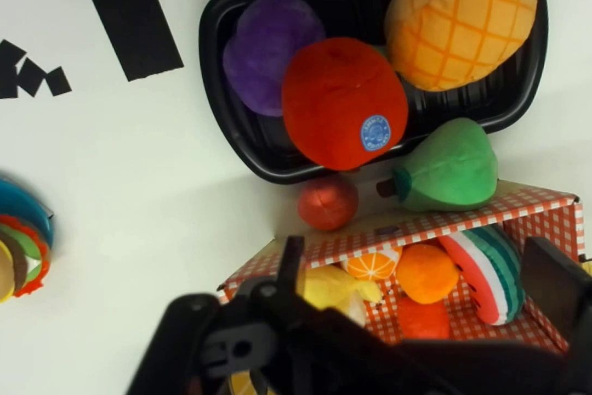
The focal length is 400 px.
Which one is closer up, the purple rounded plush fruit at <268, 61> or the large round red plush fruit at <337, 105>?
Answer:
the large round red plush fruit
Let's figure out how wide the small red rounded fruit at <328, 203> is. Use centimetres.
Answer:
approx. 5.3 cm
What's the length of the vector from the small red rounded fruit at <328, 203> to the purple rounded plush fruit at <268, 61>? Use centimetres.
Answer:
approx. 11.7 cm
